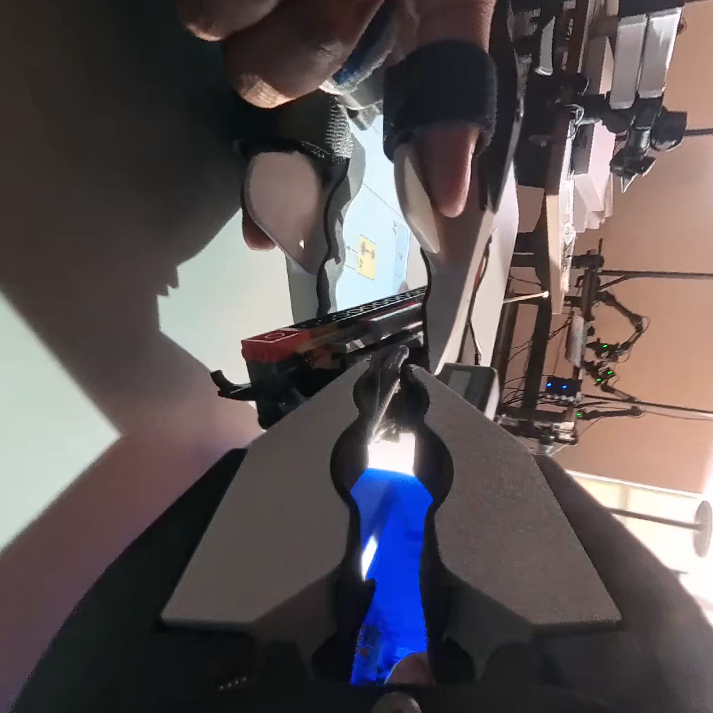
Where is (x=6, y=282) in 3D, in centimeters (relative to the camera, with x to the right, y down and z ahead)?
(-8.8, -1.7, 12.8)

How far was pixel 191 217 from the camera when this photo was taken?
17.8 centimetres

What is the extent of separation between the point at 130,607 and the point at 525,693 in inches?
2.15

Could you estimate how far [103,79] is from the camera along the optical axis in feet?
0.489

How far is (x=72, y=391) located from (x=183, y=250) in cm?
6.3

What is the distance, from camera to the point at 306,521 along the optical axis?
7.8 centimetres

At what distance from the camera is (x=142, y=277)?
16.2 centimetres

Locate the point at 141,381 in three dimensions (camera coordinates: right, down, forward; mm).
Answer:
(-72, 10, 163)

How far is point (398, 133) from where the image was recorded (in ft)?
0.492

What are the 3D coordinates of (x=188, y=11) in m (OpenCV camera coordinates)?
(-0.041, -0.086, 0.132)

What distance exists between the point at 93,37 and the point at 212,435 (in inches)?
5.14

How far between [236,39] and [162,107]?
0.126 feet

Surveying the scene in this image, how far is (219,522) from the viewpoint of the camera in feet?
0.257

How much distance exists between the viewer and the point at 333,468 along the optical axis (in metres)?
0.090

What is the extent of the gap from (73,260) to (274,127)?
80 mm

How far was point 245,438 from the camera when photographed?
0.210 meters

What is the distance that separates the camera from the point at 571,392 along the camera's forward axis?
2546mm
